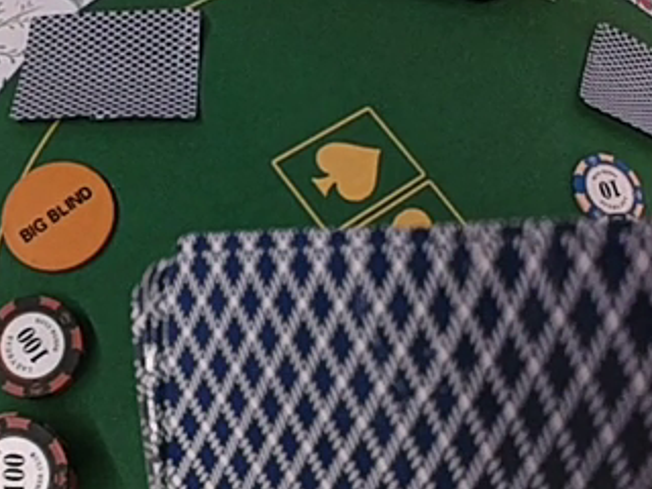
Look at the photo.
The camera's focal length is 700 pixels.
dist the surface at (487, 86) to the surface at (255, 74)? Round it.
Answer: About 0.12 m
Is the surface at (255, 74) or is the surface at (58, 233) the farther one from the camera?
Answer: The surface at (255, 74)
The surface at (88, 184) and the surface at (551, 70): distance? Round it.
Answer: About 0.24 m
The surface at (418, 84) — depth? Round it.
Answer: About 0.33 m
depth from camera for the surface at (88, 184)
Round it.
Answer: About 0.28 m
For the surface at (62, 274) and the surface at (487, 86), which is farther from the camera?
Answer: The surface at (487, 86)
